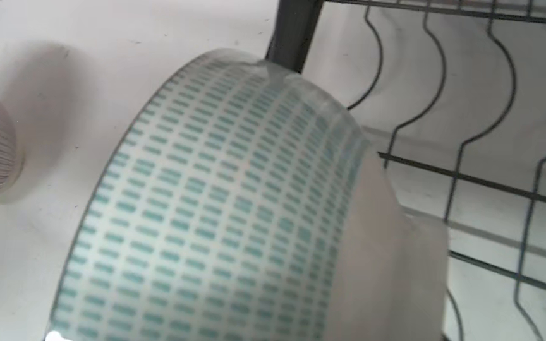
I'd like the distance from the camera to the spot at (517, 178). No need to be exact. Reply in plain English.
Estimated at 24 centimeters.
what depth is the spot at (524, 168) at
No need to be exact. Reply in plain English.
The depth is 24 centimeters.
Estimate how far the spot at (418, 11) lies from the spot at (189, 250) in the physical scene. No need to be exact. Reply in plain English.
Estimated: 26 centimeters.
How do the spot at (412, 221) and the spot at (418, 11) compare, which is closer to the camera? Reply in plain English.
the spot at (412, 221)
